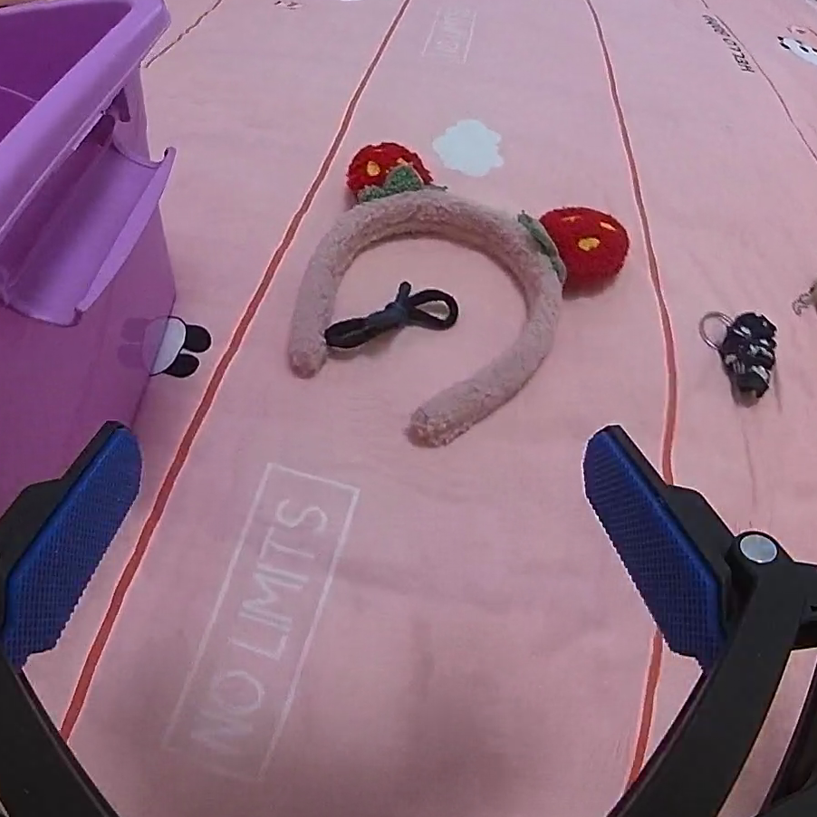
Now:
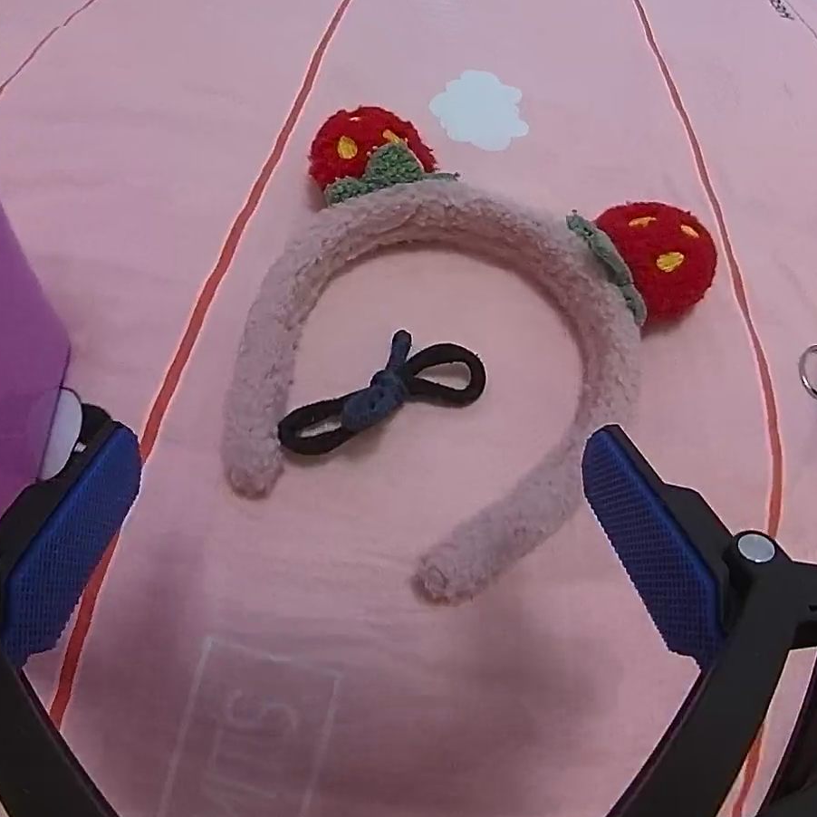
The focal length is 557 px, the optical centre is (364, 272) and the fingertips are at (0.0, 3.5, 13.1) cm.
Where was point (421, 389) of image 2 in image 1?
[416, 316]
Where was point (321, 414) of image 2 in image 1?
[352, 326]
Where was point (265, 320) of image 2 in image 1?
[319, 266]
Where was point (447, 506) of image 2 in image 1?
[431, 384]
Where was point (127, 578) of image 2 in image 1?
[214, 427]
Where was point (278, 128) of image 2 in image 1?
[324, 154]
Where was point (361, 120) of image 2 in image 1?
[383, 151]
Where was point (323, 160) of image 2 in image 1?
[357, 176]
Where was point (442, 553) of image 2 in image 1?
[426, 404]
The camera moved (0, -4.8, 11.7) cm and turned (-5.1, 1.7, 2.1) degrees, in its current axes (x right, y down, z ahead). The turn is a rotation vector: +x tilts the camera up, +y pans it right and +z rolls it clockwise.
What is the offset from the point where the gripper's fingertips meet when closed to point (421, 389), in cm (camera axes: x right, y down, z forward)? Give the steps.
Same point in image 1: (416, 316)
Lens distortion: small
With the camera's turn undone = (416, 316) rotated by (5.1, -1.7, -2.1) degrees = (400, 265)
Disparity in y = 265 - 389 = -124 px
Pixels from centre = 265 - 272 = -7 px
Depth = (focal length * move down - pixels from centre * move ahead) / disparity = (557 * (-4.8) - (-7) * 11.7) / (-124) = (-2673.6 - (-81.9)) / (-124) = -2591.7 / (-124) = 20.9 cm
Right of the camera = (x - centre x) * depth / focal length = (421 - 364) * 20.9 / 557 = 2.1 cm
Down from the camera = (y - centre y) * depth / focal length = (389 - 272) * 20.9 / 557 = 4.4 cm
From the fingertips = (right, down, depth) - fingertips = (2.1, 4.4, 20.9) - (0.0, 3.5, 13.1) = (2.1, 0.9, 7.8) cm
Between the fingers? no
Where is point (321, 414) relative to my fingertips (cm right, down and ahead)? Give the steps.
Same point in image 1: (352, 326)
Lens distortion: small
With the camera's turn undone = (352, 326) rotated by (5.1, -1.7, -2.1) degrees = (337, 277)
Disparity in y = 277 - 414 = -137 px
Pixels from centre = 277 - 272 = 5 px
Depth = (focal length * move down - pixels from centre * move ahead) / disparity = (557 * (-4.8) - 5 * 11.7) / (-137) = (-2673.6 - 58.5) / (-137) = -2732.1 / (-137) = 19.9 cm
Right of the camera = (x - centre x) * depth / focal length = (321 - 364) * 19.9 / 557 = -1.5 cm
Down from the camera = (y - centre y) * depth / focal length = (414 - 272) * 19.9 / 557 = 5.1 cm
From the fingertips = (right, down, depth) - fingertips = (-1.5, 5.1, 19.9) - (0.0, 3.5, 13.1) = (-1.5, 1.6, 6.8) cm
Between the fingers? no
